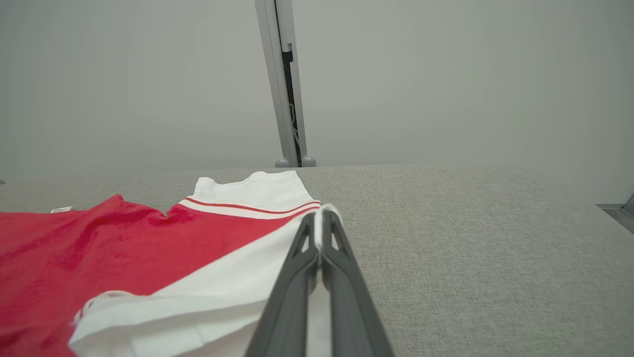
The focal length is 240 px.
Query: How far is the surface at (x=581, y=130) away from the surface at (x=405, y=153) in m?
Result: Close to 0.431 m.
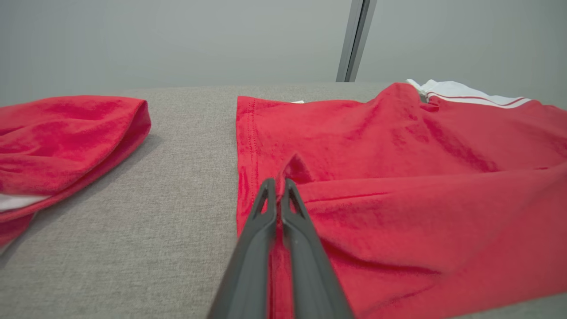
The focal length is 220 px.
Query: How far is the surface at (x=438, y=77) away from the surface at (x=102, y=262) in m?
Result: Close to 0.912 m.
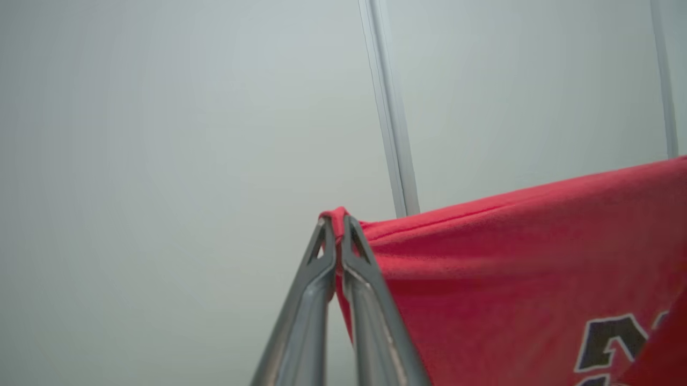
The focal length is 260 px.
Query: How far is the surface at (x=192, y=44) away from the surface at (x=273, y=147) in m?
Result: Close to 0.272 m.
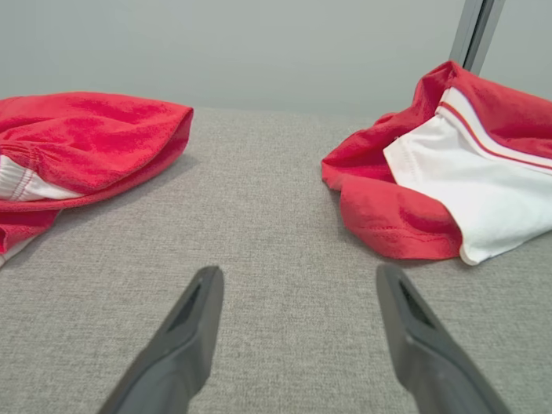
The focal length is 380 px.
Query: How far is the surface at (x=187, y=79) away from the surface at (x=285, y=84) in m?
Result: Close to 0.172 m.
